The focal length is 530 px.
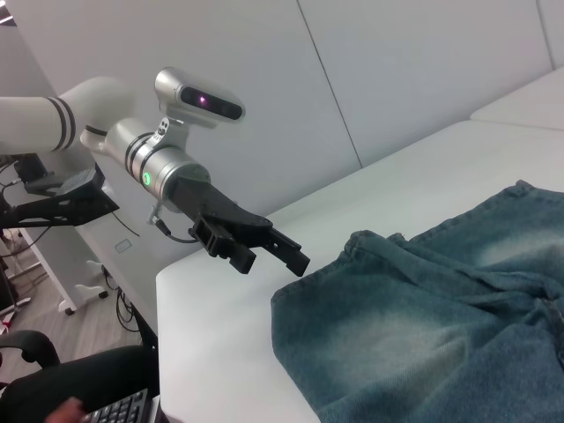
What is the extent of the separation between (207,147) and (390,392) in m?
0.58

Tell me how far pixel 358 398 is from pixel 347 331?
0.421ft

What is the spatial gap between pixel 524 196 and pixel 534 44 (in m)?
0.48

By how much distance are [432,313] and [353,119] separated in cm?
51.1

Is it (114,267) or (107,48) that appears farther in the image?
(114,267)

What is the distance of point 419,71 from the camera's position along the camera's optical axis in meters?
0.90

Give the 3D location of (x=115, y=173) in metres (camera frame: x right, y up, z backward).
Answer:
(-0.269, 0.062, -0.837)

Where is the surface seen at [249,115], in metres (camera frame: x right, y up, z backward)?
(-0.061, 0.156, -0.858)

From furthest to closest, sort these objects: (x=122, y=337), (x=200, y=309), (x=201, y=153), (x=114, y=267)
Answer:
(x=122, y=337)
(x=114, y=267)
(x=201, y=153)
(x=200, y=309)

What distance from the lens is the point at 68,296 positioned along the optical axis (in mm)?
3149

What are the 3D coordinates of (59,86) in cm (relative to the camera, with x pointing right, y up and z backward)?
(-32.9, 18.2, -77.6)

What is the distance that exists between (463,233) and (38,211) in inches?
59.53

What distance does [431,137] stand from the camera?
3.016 feet

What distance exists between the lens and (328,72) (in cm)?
86.5

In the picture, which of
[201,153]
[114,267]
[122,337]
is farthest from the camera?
[122,337]

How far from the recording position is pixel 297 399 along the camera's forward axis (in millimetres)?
434

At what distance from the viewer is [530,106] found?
0.84 m

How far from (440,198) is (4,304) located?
3579 mm

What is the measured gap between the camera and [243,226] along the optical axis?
516 millimetres

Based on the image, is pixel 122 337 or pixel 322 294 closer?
pixel 322 294

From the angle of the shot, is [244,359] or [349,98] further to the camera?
[349,98]

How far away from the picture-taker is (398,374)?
0.39m

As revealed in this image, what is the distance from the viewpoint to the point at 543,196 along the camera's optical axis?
0.55 meters
